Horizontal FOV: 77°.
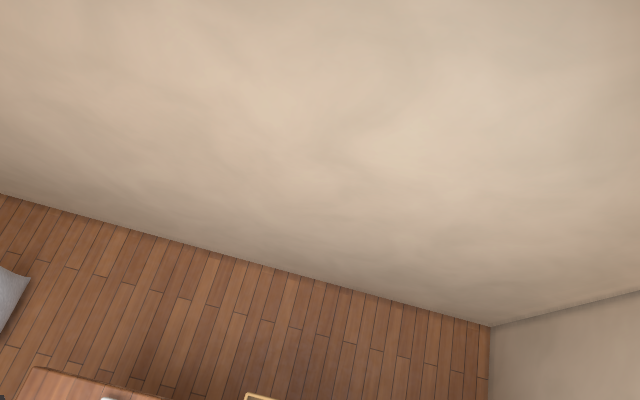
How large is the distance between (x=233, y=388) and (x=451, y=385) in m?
1.205

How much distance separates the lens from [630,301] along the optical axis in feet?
5.035

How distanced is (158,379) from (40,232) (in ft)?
3.524

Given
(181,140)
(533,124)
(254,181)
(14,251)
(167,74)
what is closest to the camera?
(533,124)

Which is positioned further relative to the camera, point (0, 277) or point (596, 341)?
point (0, 277)

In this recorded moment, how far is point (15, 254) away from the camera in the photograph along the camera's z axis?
2.216m

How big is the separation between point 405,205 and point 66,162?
1406mm

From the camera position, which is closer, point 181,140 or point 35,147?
point 181,140

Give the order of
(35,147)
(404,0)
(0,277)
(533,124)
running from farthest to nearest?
1. (0,277)
2. (35,147)
3. (533,124)
4. (404,0)

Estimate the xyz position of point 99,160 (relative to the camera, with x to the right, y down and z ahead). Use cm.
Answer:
(-87.4, -15.6, 160.1)

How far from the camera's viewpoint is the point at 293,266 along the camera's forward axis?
2.280 metres

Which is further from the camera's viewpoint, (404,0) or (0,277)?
(0,277)

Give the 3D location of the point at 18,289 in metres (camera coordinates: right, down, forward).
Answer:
(-1.530, 0.454, 2.051)

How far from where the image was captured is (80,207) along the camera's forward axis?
2.222 m

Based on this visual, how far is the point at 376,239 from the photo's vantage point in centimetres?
166.1

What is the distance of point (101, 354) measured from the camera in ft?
6.822

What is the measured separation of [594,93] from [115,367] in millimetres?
2293

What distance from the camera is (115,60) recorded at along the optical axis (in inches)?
40.39

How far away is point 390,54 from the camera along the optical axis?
2.654 feet

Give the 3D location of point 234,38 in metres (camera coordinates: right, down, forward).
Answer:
(-0.183, -0.347, 0.867)

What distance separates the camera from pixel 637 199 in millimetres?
1036

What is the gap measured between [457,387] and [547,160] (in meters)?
1.747

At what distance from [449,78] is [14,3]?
0.993 metres
